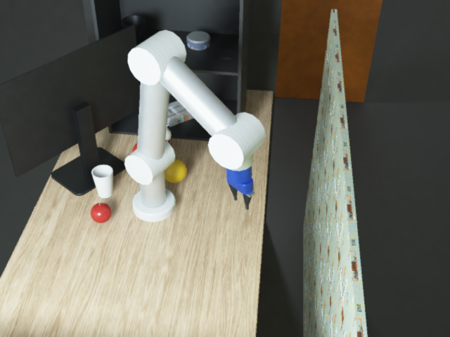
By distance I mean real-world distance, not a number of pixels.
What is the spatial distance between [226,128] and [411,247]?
1700mm

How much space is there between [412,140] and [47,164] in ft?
6.83

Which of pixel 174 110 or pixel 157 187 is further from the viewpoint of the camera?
pixel 174 110

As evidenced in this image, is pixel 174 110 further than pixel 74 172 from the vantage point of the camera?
Yes

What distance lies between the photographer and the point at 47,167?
10.998 feet

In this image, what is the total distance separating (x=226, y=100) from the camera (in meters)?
2.46

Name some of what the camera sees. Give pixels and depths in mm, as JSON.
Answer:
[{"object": "cup", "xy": [103, 180], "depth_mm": 1968}, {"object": "can", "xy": [198, 40], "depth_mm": 2165}]

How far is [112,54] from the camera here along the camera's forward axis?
196.5 centimetres

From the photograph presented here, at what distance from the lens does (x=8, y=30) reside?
4561 millimetres

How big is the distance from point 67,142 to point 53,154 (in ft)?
0.21

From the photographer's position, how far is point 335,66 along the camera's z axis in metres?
1.98

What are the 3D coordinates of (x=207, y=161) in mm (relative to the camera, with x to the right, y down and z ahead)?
(-64, -26, 2179)

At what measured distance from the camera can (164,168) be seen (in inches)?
73.14

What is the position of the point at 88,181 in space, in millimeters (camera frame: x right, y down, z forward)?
(-460, 44, 2075)

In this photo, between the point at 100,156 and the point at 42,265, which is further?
the point at 100,156

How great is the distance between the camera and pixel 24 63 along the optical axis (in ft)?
13.77

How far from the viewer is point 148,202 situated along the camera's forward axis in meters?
1.93

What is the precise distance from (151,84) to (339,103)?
573 mm
